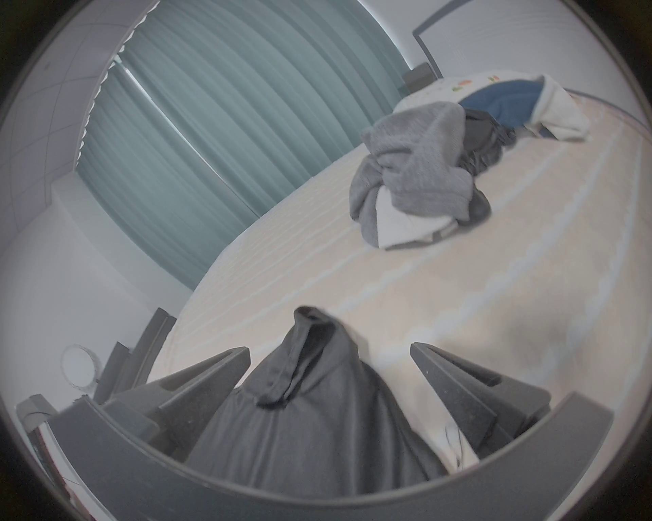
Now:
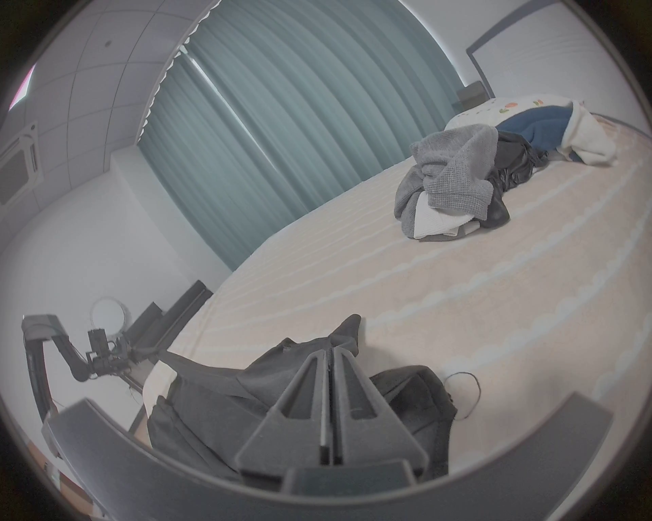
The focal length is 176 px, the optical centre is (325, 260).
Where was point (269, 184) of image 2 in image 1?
[215, 193]
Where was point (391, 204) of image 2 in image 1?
[345, 202]
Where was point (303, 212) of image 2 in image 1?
[254, 219]
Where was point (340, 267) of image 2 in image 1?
[296, 289]
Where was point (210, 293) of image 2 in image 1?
[174, 319]
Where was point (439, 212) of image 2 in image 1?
[407, 214]
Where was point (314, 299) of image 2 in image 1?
[273, 336]
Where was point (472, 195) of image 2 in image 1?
[451, 190]
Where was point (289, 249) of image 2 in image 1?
[242, 265]
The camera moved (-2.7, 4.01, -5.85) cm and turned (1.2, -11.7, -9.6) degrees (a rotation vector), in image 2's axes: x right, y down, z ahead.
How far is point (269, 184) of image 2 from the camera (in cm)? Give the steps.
Same point in image 1: (215, 193)
Lens distortion: too large to triangulate
Estimated depth: about 152.9 cm
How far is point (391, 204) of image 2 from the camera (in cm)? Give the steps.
Same point in image 1: (345, 202)
Lens distortion: small
Without the rotation = (345, 202) rotated by (-1.2, 11.7, 9.6) degrees = (392, 211)
Parallax in y = 211 - 204 = 7 px, too small to triangulate
Estimated depth: about 48.0 cm
